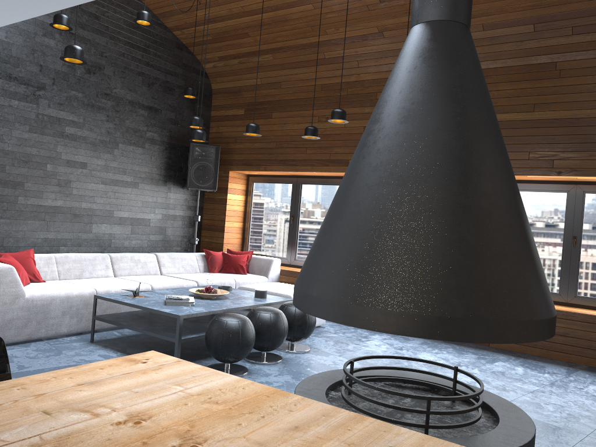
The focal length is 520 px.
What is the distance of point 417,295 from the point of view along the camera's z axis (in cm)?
193

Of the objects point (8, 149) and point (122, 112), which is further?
point (122, 112)

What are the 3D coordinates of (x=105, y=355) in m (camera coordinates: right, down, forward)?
(-1.60, 1.11, 4.29)

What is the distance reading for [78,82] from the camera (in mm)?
6484

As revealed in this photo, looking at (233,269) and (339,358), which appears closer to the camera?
(339,358)

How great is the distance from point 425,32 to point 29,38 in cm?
529

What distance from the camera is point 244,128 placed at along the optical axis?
8.04 m

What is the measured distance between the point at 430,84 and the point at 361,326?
1.08 m

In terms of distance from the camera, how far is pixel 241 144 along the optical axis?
26.5 ft

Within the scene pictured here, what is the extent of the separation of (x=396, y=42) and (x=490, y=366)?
3961mm

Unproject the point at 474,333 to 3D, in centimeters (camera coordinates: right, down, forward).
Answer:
(65, 41, 189)

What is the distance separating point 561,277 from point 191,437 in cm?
574

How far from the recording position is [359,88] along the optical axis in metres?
6.95

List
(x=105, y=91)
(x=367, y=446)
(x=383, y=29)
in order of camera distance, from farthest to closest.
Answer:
(x=105, y=91)
(x=383, y=29)
(x=367, y=446)

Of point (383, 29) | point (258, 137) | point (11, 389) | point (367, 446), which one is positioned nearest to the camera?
point (367, 446)

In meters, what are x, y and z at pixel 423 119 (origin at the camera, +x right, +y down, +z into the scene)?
(0.53, -0.44, 2.18)

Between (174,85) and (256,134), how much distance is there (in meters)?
2.79

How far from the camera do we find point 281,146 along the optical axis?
301 inches

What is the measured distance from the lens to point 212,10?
694 cm

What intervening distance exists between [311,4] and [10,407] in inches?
235

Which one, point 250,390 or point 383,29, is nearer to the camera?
point 250,390

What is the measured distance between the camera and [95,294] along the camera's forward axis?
4988 mm

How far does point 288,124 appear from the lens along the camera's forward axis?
298 inches
